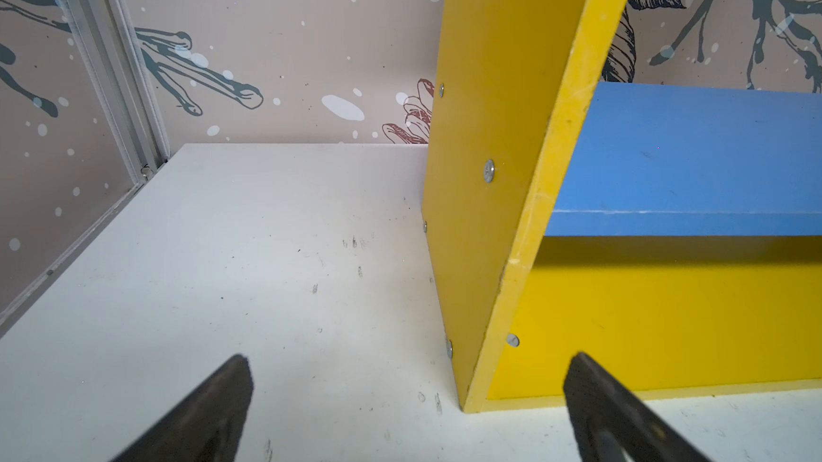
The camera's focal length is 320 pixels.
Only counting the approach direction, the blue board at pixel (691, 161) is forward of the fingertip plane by 9 centimetres.
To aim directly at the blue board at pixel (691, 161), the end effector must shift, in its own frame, up.
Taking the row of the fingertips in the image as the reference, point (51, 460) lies below it.
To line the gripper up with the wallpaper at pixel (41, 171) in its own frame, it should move 36 centimetres to the left and 4 centimetres down.
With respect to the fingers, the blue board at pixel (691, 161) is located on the right.
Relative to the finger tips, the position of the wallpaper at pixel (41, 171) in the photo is higher.
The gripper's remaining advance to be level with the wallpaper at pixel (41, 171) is 23 centimetres.
